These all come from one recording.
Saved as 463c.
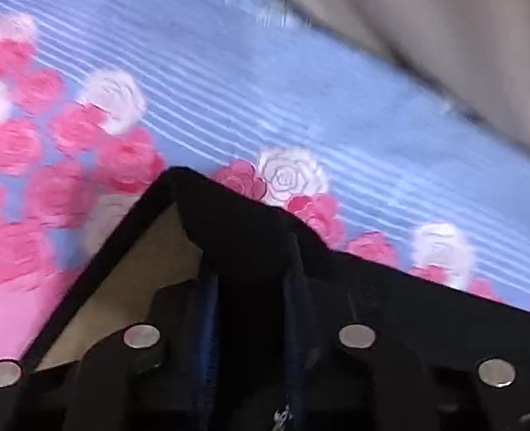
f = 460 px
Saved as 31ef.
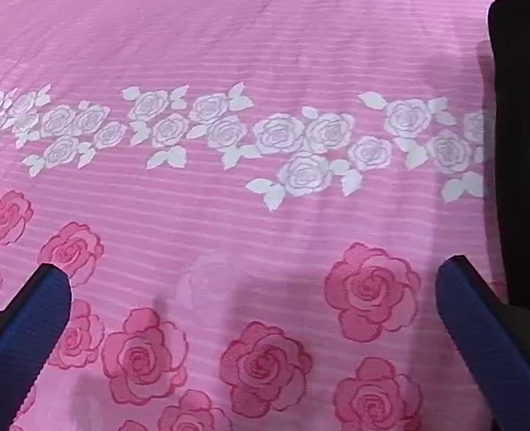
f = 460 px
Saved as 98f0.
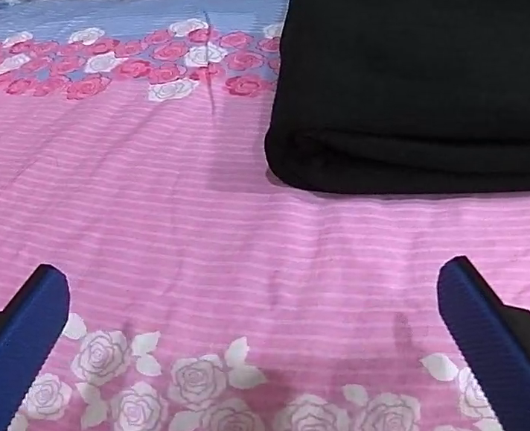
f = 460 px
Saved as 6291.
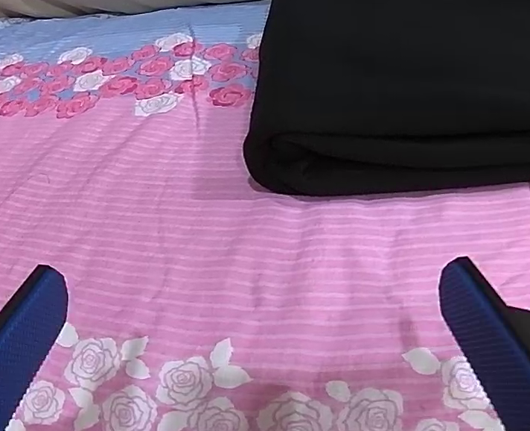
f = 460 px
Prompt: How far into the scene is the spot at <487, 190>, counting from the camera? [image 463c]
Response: approx. 26 centimetres

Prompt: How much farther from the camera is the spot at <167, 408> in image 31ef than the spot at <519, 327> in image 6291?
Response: 8 centimetres

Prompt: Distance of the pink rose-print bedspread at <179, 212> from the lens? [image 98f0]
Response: approx. 22 centimetres

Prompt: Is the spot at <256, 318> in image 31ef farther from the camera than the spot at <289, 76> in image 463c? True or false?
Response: false

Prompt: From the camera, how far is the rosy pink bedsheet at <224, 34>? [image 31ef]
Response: approx. 28 centimetres

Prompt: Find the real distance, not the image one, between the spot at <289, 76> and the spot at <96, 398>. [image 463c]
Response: approx. 23 centimetres

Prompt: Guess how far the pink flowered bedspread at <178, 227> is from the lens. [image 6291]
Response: approx. 22 centimetres

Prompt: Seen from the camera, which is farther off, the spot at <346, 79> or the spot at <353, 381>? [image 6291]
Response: the spot at <346, 79>

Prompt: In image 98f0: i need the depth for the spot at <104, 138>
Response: approx. 26 centimetres

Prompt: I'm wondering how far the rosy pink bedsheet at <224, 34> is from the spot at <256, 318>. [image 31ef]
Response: approx. 19 centimetres

